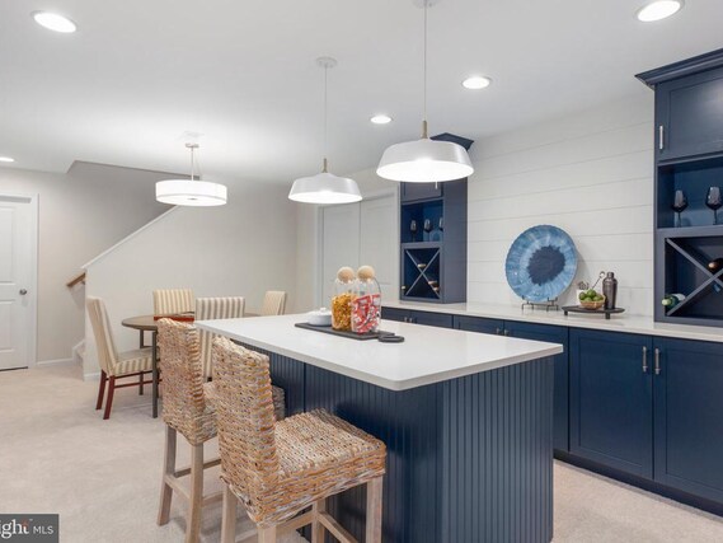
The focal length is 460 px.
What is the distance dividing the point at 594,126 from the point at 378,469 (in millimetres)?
2972

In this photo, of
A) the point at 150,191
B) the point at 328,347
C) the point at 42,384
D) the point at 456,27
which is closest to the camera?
the point at 328,347

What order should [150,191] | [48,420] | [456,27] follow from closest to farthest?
[456,27] < [48,420] < [150,191]

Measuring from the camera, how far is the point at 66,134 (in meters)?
4.17

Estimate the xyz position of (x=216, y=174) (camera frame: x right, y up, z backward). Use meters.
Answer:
(-1.86, 1.25, -5.96)

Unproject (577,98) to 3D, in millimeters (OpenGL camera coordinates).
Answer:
(1514, 1210, -3139)

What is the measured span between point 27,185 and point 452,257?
17.1 feet

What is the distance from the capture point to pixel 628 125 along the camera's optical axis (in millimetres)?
3113

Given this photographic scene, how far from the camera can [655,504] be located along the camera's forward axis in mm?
2414

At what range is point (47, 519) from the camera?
2.36m

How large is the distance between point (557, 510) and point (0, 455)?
3.51 metres

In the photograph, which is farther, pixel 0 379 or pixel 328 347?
pixel 0 379

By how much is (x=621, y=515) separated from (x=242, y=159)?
4.63 meters

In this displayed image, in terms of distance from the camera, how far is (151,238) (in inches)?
219

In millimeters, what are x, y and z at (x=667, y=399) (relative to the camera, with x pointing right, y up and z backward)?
(1667, -698, -2423)

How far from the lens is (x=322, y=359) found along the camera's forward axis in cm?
165

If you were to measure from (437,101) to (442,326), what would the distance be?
170 cm

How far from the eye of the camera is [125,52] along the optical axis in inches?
103

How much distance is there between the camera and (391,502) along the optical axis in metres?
1.73

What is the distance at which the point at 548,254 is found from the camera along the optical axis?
3543mm

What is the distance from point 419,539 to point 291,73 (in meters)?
2.59

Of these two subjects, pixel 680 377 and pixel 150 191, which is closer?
pixel 680 377

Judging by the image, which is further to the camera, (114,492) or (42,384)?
(42,384)
